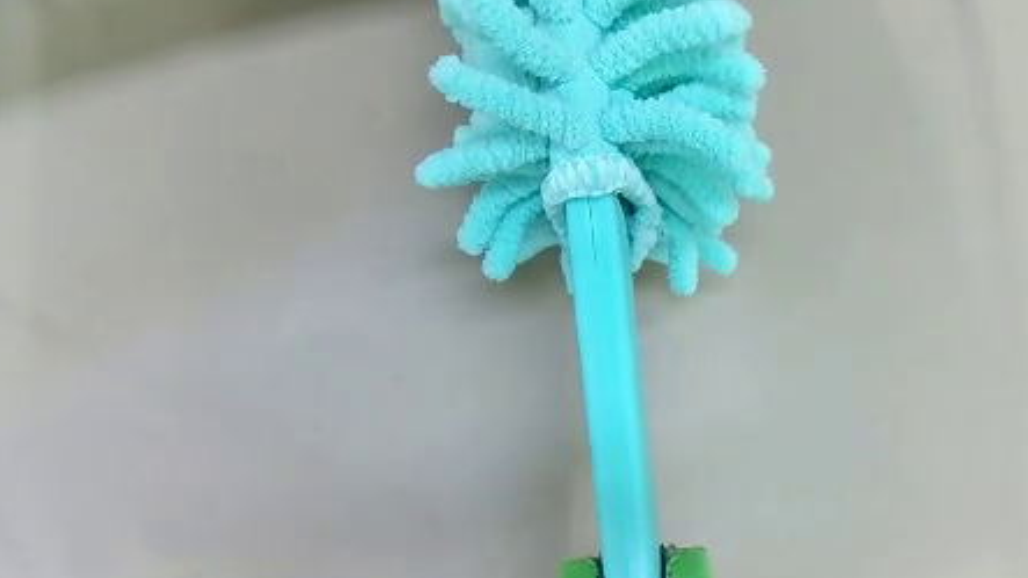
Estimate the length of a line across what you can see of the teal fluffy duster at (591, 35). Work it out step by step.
Actual size ~ 5.3 cm
Edges: (455, 35), (746, 35)
Size in pixels = 746 - 455 = 291 px
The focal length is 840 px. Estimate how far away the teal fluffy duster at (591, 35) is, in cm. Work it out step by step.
Distance from the camera = focal length * actual size / size in pixels = 840 * 5.3 / 291 = 15.3 cm
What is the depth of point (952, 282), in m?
0.225
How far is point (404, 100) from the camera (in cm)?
22.3
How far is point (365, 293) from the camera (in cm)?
21.4
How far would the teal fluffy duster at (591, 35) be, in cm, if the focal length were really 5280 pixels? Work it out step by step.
Distance from the camera = focal length * actual size / size in pixels = 5280 * 5.3 / 291 = 96.2 cm
